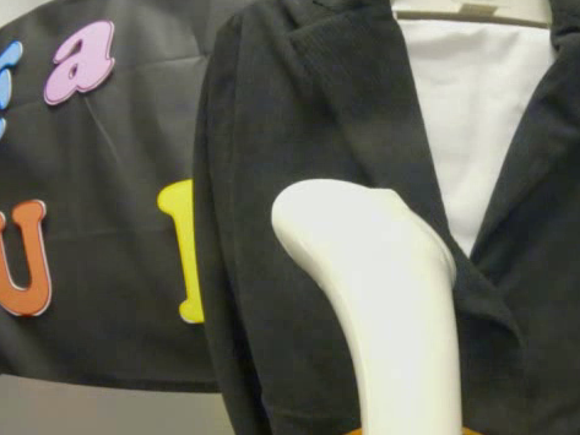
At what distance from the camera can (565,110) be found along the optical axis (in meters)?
0.201

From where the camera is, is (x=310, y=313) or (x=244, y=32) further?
(x=244, y=32)

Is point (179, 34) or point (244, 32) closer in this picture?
point (244, 32)

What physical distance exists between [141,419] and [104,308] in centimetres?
43.0

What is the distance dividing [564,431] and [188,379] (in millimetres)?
753

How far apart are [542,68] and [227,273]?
0.286 metres

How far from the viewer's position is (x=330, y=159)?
242 mm

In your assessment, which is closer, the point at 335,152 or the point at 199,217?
the point at 335,152

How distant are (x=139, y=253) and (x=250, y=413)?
0.546m

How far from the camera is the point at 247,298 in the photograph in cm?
25.7

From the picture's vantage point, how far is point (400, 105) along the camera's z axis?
22.7 centimetres

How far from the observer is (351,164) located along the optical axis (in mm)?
239

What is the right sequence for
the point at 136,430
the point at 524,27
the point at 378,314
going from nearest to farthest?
1. the point at 378,314
2. the point at 524,27
3. the point at 136,430

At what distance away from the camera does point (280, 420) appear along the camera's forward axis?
0.810 ft

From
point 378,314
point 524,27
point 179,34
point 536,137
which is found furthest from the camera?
point 179,34

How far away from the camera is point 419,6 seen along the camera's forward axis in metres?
0.260

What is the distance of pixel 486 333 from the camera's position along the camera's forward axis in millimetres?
214

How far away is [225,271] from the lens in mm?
289

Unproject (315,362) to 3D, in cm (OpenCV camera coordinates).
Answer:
(1.3, 10.6, 24.0)

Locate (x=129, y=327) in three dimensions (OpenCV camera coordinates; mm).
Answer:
(-365, 244, 776)

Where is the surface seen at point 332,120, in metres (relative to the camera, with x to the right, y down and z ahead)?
(0.023, -0.070, 0.244)

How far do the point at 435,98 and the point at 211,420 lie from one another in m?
0.431

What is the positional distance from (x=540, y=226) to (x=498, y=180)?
4.4cm
